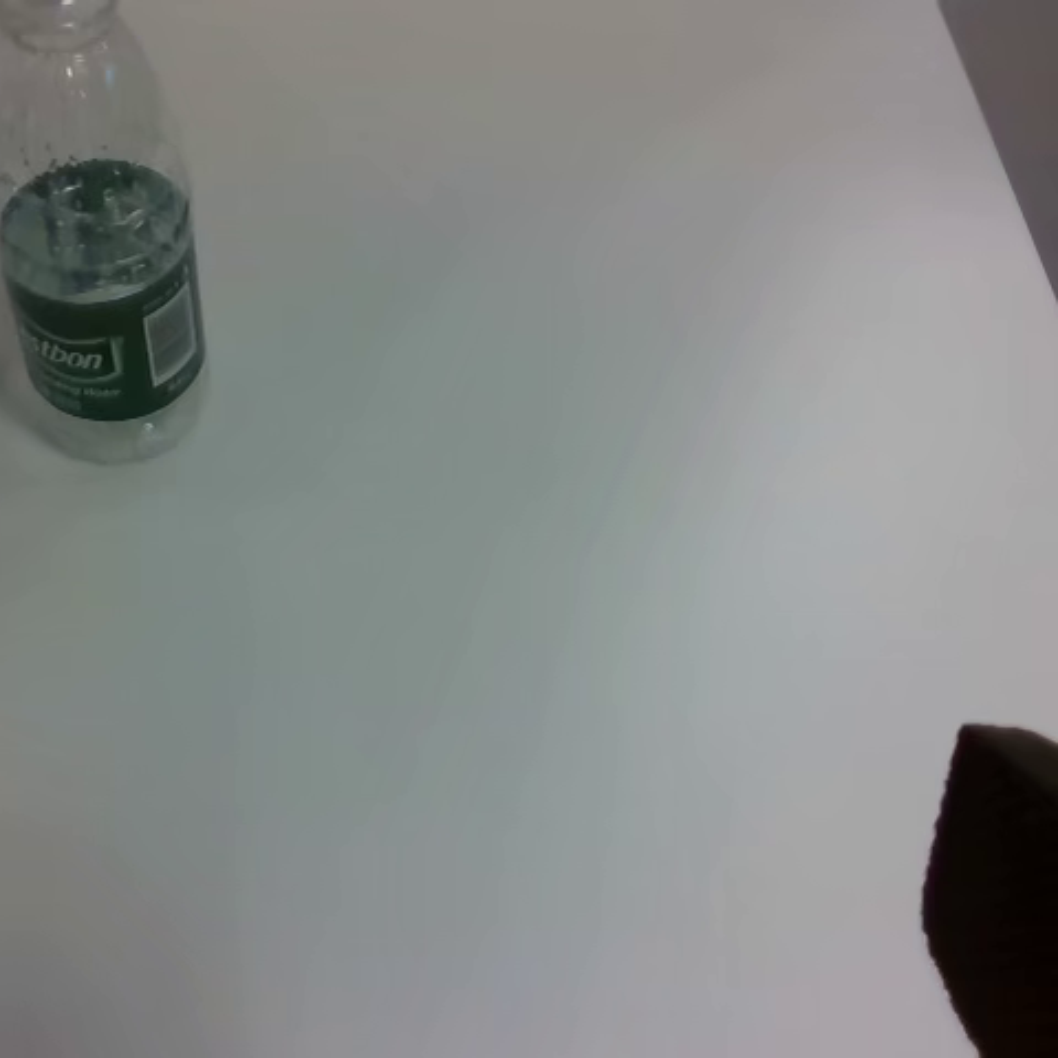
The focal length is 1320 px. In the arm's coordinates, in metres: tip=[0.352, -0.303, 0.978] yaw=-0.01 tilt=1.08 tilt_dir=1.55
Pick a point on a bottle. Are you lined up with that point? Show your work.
Bottle: pixel (84, 188)
Going straight down, the gripper lands: below the picture
Offset right in the picture ≈ -0.073 m
Offset up in the picture ≈ 0.251 m
Picture right, in the arm's axes = (cos(yaw), sin(yaw)) = (cos(-0.01), sin(-0.01)) = (1.000, -0.010)
Picture up, in the arm's axes = (-sin(yaw), cos(yaw)) = (0.010, 1.000)
Move = offset right × picture right + offset up × picture up = -0.073 × (1.000, -0.010) + 0.251 × (0.010, 1.000) = (-0.070, 0.252) m
New position = tip + move = (0.352, -0.303) + (-0.070, 0.252) = (0.282, -0.051) m
Length of the move = √((-0.070)² + 0.252²) = 0.262 m
Lined up (within 0.02 m)? 0.262 ≥ 0.02, so no
